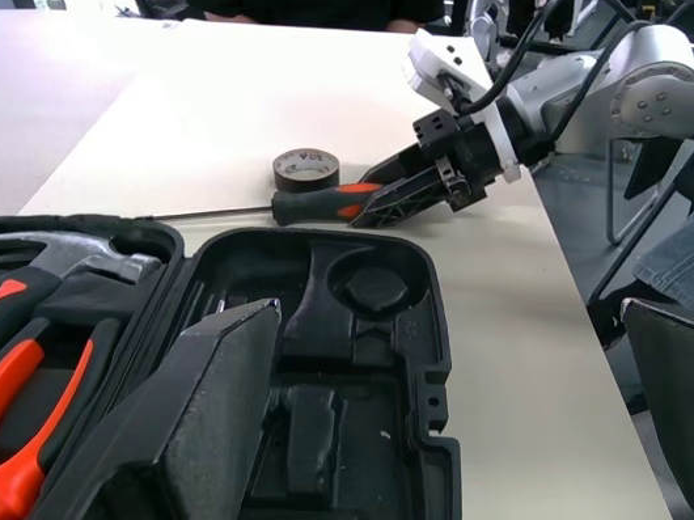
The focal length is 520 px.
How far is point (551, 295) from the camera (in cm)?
33.6
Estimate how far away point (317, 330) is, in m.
0.268
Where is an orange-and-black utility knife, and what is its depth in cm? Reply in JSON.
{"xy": [20, 476], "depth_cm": 19.5}
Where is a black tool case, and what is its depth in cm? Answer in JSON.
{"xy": [163, 506], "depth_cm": 5.9}
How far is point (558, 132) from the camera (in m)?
0.325
